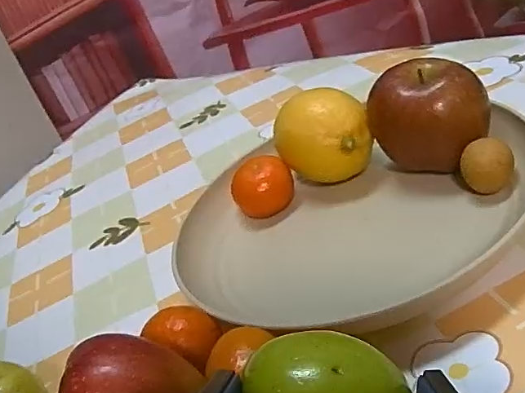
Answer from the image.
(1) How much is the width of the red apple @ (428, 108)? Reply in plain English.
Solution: Maybe 6.4 cm.
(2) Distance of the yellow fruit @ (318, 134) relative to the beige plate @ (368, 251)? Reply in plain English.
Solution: It's about 7.3 cm.
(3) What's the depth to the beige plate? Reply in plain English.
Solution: The depth is 29.8 cm.
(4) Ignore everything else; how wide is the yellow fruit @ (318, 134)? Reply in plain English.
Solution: Just about 5.4 cm.
